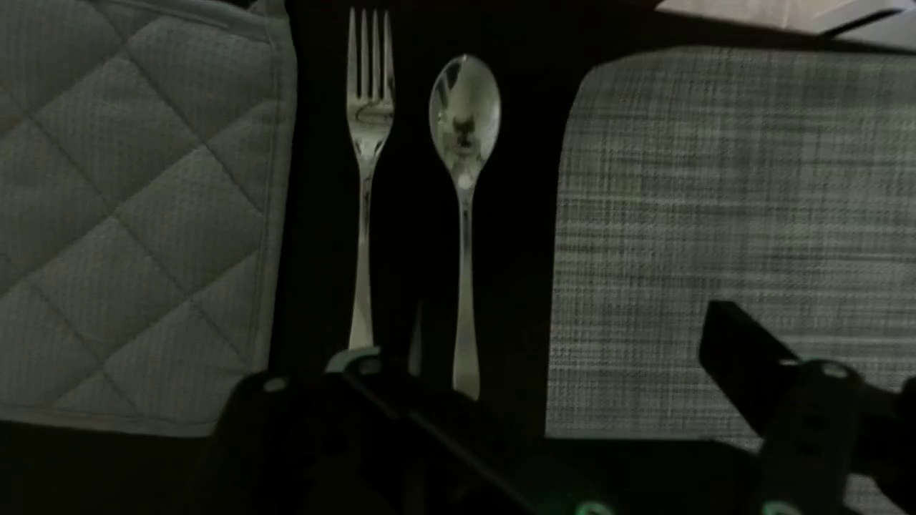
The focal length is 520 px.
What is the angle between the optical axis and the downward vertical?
about 10 degrees
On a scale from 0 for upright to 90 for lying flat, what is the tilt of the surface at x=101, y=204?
about 89 degrees
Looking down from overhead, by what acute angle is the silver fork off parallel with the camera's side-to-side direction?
about 89 degrees
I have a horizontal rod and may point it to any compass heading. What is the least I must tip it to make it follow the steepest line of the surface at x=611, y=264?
about 0 degrees
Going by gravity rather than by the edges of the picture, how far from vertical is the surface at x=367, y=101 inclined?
about 86 degrees
